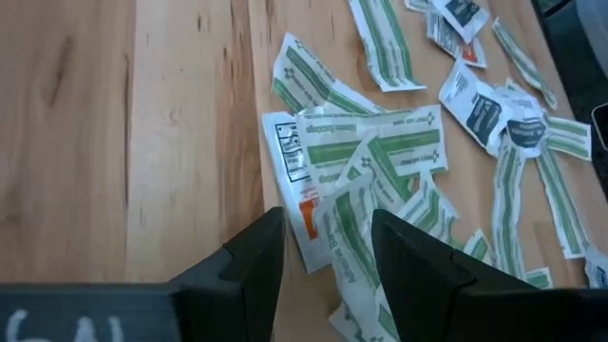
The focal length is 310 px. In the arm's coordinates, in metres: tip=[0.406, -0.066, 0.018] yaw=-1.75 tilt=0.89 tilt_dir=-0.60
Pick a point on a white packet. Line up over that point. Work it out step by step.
White packet: pixel (476, 105)
Where the gripper would land: (322, 232)
Offset right in the picture ≈ 0.113 m
Offset up in the picture ≈ 0.094 m
Picture right, in the arm's axes = (cos(yaw), sin(yaw)) = (cos(-1.75), sin(-1.75)) = (-0.178, -0.984)
Picture up, in the arm's axes = (-sin(yaw), cos(yaw)) = (0.984, -0.178)
Move = offset right * picture right + offset up * picture up = 0.113 * (-0.178, -0.984) + 0.094 * (0.984, -0.178) = (0.072, -0.128) m
Target = tip + move = (0.406, -0.066) + (0.072, -0.128) = (0.478, -0.194) m
Distance to move = sqrt(0.072^2 + (-0.128)^2) = 0.147 m
Lined up before the move (within 0.02 m)? 0.147 >= 0.02, so no
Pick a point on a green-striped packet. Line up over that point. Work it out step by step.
Green-striped packet: pixel (522, 61)
Where the gripper would land: (322, 232)
Offset right in the picture ≈ 0.193 m
Offset up in the picture ≈ 0.166 m
Picture right, in the arm's axes = (cos(yaw), sin(yaw)) = (cos(-1.75), sin(-1.75)) = (-0.178, -0.984)
Picture up, in the arm's axes = (-sin(yaw), cos(yaw)) = (0.984, -0.178)
Move = offset right * picture right + offset up * picture up = 0.193 * (-0.178, -0.984) + 0.166 * (0.984, -0.178) = (0.129, -0.219) m
Target = tip + move = (0.406, -0.066) + (0.129, -0.219) = (0.535, -0.285) m
Distance to move = sqrt(0.129^2 + (-0.219)^2) = 0.254 m
Lined up before the move (within 0.02 m)? 0.254 >= 0.02, so no
